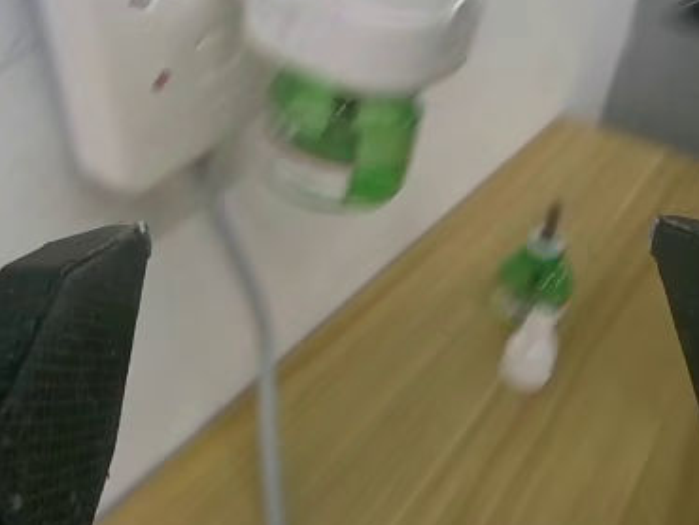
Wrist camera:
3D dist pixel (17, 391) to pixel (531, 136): 21.4 inches
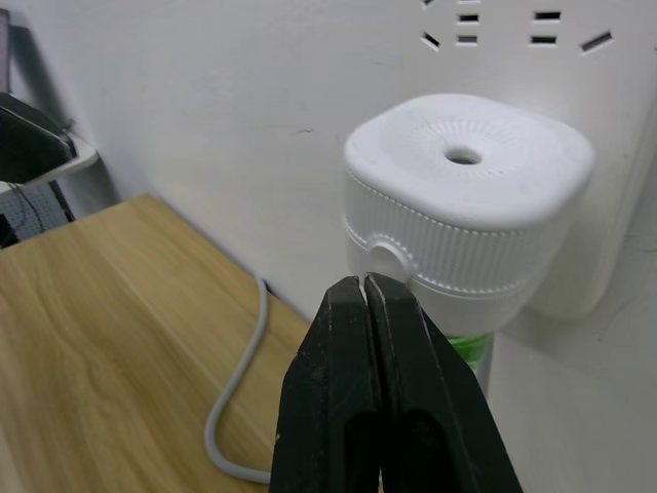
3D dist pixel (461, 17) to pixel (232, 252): 16.5 inches
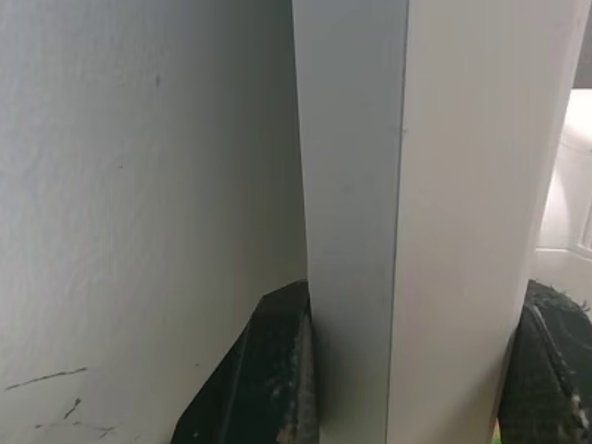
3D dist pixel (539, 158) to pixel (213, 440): 1.9 inches
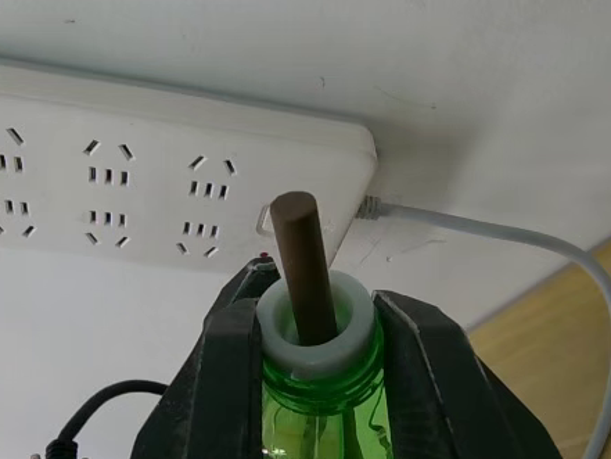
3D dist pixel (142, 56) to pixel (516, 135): 6.7 inches
